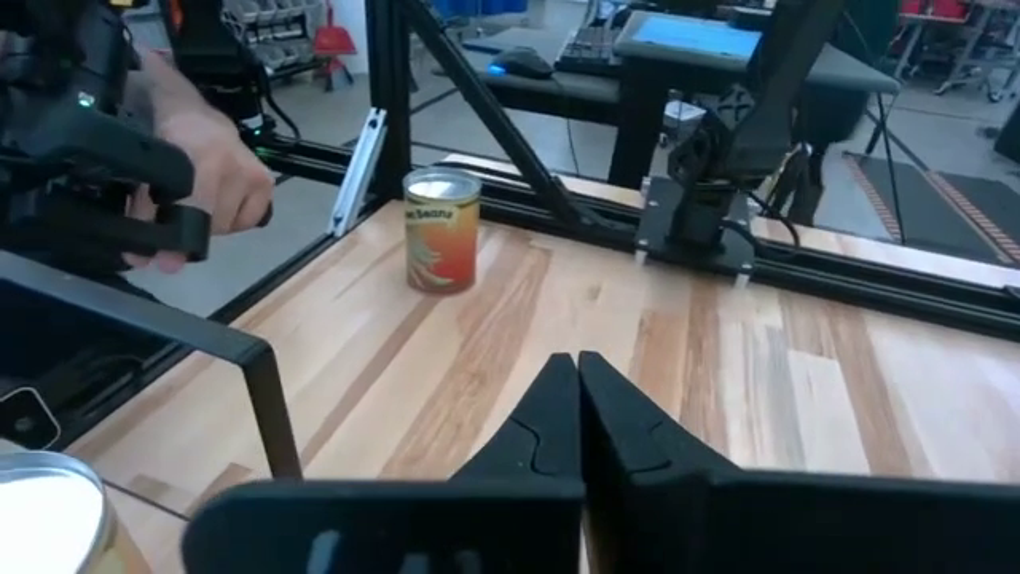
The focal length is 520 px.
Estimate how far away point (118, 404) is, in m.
0.348
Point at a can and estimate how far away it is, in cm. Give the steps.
Pixel: (440, 188)
Opposite edges: (442, 168), (442, 292)
Span in the image = 292 - 168 = 124 px
Real span ≈ 11.3 cm
Depth = focal length * real span / span in the image = 520 * 11.3 / 124 = 47.4 cm
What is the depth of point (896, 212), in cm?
286.7
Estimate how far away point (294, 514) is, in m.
0.035
